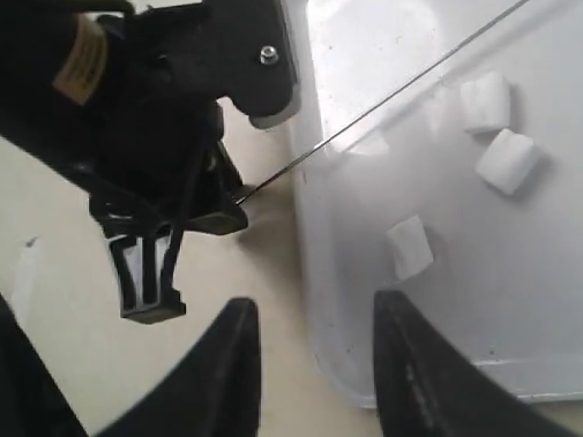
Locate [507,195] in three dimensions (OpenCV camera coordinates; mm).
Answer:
(106, -11, 276)

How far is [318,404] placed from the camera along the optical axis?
1.029 ft

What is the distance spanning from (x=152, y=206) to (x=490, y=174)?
0.164 m

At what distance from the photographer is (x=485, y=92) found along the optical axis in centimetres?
28.5

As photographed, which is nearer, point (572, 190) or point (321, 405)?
point (572, 190)

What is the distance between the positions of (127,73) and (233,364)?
0.138m

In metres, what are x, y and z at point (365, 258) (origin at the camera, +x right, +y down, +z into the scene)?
(0.040, 0.022, 0.308)

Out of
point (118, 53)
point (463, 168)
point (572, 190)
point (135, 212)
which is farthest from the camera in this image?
point (463, 168)

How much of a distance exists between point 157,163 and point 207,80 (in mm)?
39

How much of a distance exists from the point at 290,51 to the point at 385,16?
13.8 centimetres

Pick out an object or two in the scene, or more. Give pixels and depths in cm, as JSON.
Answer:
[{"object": "tray", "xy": [303, 220], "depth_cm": 31.8}]

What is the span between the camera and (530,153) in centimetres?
27.3

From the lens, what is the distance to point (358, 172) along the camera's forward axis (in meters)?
0.315

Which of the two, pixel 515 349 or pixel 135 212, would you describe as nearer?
pixel 135 212

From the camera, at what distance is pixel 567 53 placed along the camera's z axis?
270 mm

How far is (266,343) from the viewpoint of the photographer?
334 millimetres

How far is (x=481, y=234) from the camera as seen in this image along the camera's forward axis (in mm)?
280

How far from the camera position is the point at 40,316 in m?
0.429
